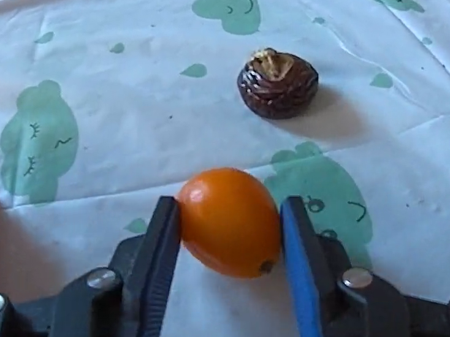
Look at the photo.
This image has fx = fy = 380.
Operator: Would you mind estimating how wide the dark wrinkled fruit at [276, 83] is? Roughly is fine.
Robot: About 3 cm.
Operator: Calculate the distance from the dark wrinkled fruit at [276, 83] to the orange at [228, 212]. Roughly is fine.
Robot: About 7 cm.
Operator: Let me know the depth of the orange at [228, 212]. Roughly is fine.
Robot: About 11 cm.
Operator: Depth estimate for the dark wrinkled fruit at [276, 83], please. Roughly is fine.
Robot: About 17 cm.
